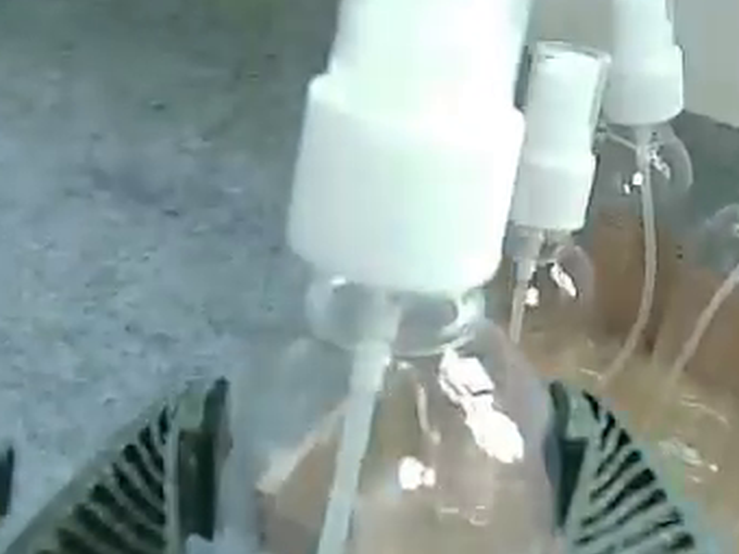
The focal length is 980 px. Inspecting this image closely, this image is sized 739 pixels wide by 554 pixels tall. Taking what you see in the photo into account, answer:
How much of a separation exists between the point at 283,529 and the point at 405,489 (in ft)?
0.048

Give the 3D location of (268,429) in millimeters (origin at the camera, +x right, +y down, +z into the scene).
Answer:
(-11, 16, 106)

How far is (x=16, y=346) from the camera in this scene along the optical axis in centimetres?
34.1

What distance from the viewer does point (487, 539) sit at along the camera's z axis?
0.101 m

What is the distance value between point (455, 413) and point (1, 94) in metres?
0.400

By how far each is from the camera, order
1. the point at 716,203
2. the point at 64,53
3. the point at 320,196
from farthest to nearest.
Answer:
the point at 64,53 → the point at 716,203 → the point at 320,196

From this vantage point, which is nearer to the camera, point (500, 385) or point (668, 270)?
point (500, 385)

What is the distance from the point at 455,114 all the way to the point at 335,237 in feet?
0.055

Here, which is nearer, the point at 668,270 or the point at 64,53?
the point at 668,270

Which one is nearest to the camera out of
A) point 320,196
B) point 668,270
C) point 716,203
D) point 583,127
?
point 320,196

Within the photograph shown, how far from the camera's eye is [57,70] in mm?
461

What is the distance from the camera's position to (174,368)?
1.102 ft

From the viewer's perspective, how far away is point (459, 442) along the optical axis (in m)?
0.099

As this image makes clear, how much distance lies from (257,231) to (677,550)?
0.305 meters

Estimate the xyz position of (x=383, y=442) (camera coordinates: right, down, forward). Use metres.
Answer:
(0.001, 0.017, 0.099)

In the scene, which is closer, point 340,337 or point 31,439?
point 340,337

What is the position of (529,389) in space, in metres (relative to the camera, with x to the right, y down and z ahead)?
(0.017, 0.012, 0.106)

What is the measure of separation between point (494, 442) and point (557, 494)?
0.011 metres

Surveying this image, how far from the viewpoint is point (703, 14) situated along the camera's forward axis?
16.96 inches

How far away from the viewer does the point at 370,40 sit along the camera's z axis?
0.088 metres

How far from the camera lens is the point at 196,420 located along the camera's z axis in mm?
111

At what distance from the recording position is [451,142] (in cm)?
8.8

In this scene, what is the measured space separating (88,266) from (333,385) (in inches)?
11.26
